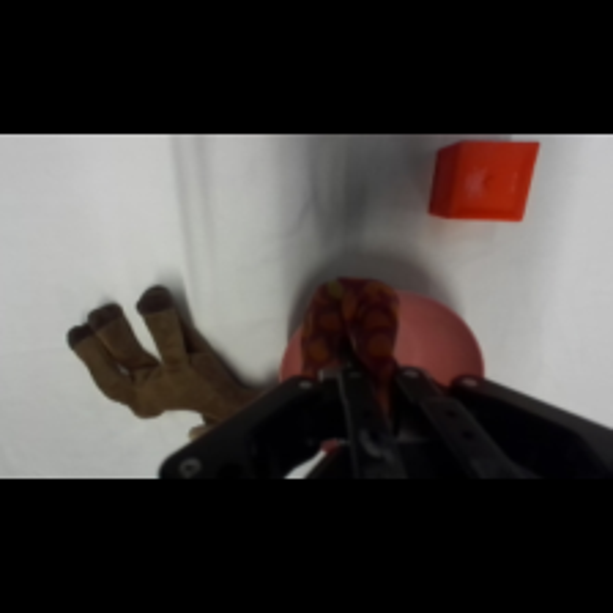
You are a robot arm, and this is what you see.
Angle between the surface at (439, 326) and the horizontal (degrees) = 58°
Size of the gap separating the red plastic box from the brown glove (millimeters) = 232 mm
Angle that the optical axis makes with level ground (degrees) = 73°
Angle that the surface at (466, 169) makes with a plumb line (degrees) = 88°
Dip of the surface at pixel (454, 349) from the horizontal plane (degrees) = 61°
